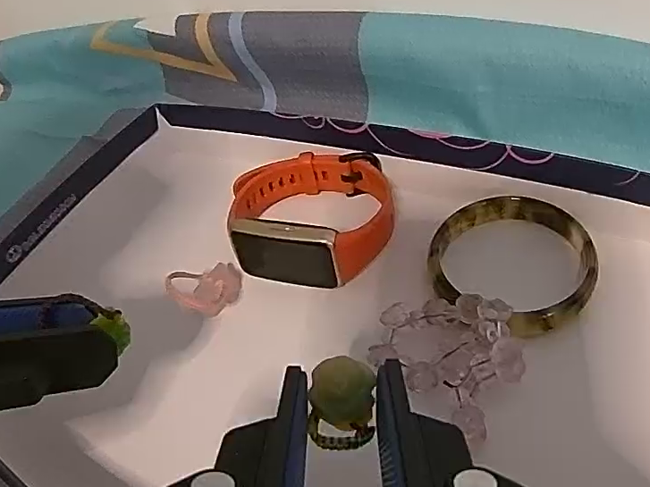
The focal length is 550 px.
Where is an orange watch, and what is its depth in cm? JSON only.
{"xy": [287, 252], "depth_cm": 19.6}
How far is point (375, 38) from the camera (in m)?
0.275
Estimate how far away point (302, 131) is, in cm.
24.3
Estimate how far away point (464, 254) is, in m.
0.201
